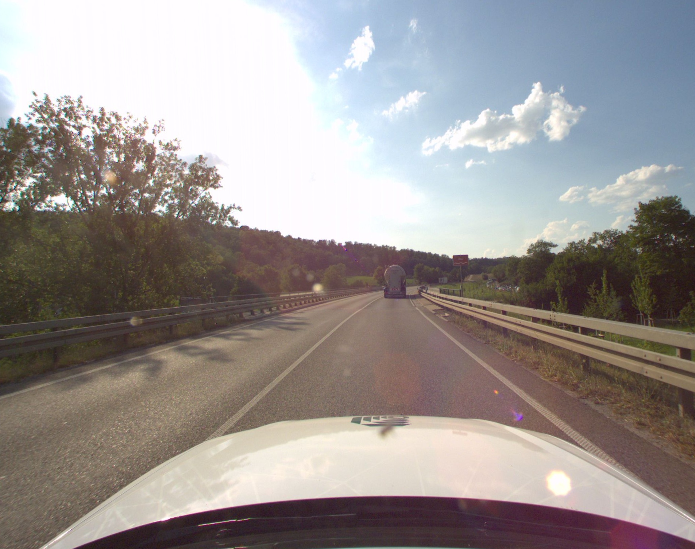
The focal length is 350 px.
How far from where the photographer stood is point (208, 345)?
31.1 feet

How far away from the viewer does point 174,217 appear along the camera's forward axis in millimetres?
33155

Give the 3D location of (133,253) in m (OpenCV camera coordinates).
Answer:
(-18.17, -1.69, 32.02)

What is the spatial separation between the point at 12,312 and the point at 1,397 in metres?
24.7

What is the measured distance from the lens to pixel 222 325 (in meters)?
14.1

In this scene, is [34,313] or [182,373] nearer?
[182,373]

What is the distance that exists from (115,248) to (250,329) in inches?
895

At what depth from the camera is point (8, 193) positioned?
103 ft

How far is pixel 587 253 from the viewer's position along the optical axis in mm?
45570

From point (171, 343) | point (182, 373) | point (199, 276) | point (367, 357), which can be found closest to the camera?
point (182, 373)

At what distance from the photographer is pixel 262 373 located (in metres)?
6.23

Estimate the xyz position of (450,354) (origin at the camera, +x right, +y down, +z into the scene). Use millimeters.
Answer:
(2212, 1689, 7323)

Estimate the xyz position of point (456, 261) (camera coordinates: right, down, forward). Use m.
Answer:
(6.46, -0.76, 20.41)

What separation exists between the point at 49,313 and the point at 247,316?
2960cm

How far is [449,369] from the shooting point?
6068mm

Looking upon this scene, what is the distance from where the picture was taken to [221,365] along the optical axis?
6.95 metres

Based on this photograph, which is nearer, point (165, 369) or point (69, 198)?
point (165, 369)

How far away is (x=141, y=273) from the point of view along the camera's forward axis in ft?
105

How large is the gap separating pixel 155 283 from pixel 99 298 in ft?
31.2

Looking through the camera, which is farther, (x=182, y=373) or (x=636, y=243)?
(x=636, y=243)

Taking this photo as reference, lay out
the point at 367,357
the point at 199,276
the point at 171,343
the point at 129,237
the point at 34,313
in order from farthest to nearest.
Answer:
the point at 199,276
the point at 129,237
the point at 34,313
the point at 171,343
the point at 367,357

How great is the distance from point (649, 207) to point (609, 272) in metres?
16.6

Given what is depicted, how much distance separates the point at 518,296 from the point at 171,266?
132ft
